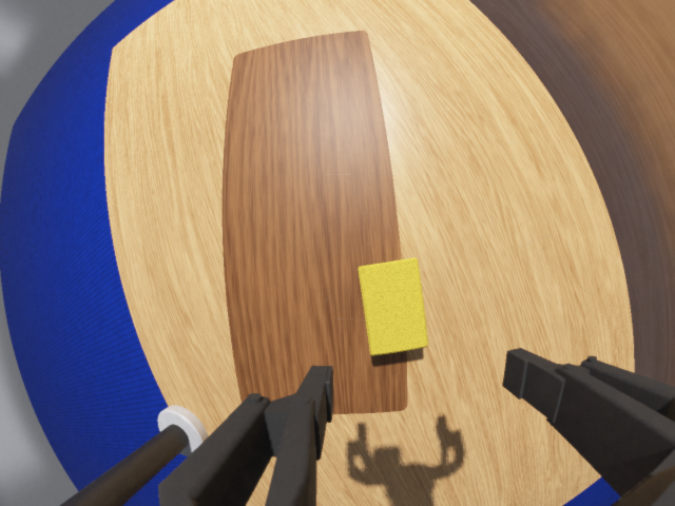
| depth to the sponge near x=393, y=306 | 10.2 in |
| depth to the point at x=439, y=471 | 10.9 in |
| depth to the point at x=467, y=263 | 11.4 in |
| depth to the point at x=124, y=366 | 47.3 in |
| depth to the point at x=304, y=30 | 12.9 in |
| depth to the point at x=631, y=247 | 12.5 in |
